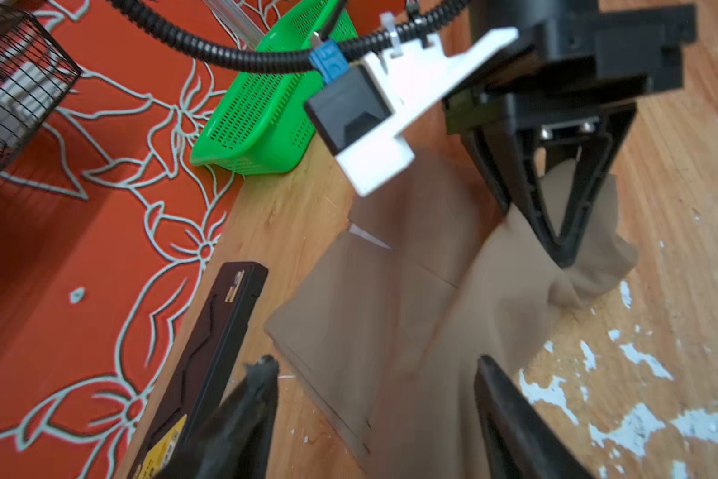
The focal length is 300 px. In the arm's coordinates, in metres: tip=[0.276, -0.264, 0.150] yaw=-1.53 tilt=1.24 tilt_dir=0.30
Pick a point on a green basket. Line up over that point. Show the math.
Green basket: pixel (255, 136)
Where the gripper would land: (516, 413)
Offset right in the image ≈ -0.228 m
Offset up in the image ≈ 0.303 m
Image right, in the arm's axes = (cos(yaw), sin(yaw)) = (cos(-1.53), sin(-1.53)) = (0.041, -0.999)
Image up, in the arm's axes = (-sin(yaw), cos(yaw)) = (0.999, 0.041)
Move = offset right × image right + offset up × image up = -0.228 × (0.041, -0.999) + 0.303 × (0.999, 0.041) = (0.293, 0.240) m
New position = tip + move = (0.276, -0.264) + (0.293, 0.240) = (0.569, -0.024) m
Distance to move = √(0.293² + 0.240²) = 0.379 m
Already lined up (within 0.02 m)? 0.379 ≥ 0.02, so no
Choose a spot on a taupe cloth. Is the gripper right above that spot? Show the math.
Taupe cloth: pixel (382, 299)
Where the gripper would land: (516, 413)
Offset right in the image ≈ -0.092 m
Offset up in the image ≈ 0.088 m
Image right, in the arm's axes = (cos(yaw), sin(yaw)) = (cos(-1.53), sin(-1.53)) = (0.041, -0.999)
Image up, in the arm's axes = (-sin(yaw), cos(yaw)) = (0.999, 0.041)
Move = offset right × image right + offset up × image up = -0.092 × (0.041, -0.999) + 0.088 × (0.999, 0.041) = (0.084, 0.096) m
New position = tip + move = (0.276, -0.264) + (0.084, 0.096) = (0.360, -0.168) m
Distance to move = √(0.084² + 0.096²) = 0.128 m
Lined up (within 0.02 m)? 0.128 ≥ 0.02, so no
